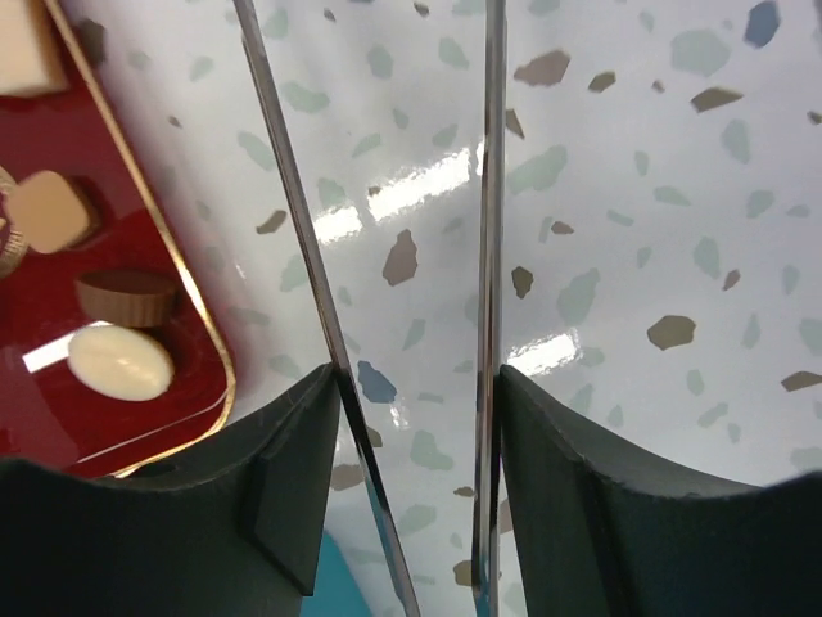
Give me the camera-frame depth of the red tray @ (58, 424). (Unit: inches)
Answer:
Somewhere near 8.6in.
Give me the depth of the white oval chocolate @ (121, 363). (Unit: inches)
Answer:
Somewhere near 7.5in.
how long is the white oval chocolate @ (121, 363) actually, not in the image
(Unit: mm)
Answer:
About 40mm, I think.
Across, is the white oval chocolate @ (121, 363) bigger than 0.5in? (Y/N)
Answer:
Y
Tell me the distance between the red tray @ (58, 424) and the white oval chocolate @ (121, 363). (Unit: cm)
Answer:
Somewhere around 5.9cm.
